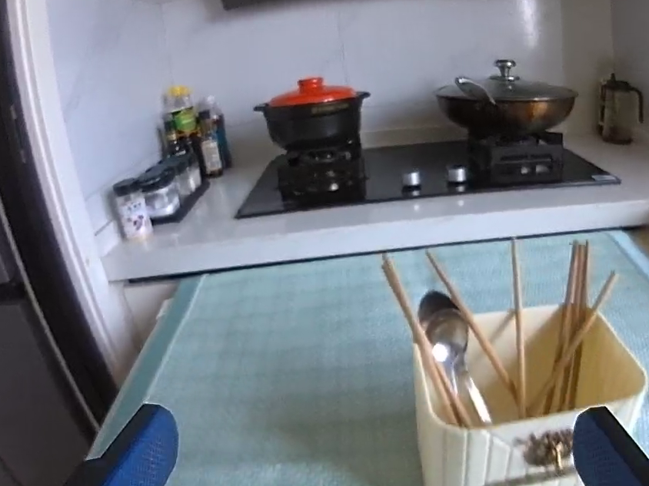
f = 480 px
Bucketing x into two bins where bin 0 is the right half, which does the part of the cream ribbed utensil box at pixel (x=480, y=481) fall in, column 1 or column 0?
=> Column 0.
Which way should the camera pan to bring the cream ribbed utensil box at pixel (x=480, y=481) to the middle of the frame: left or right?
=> Right.
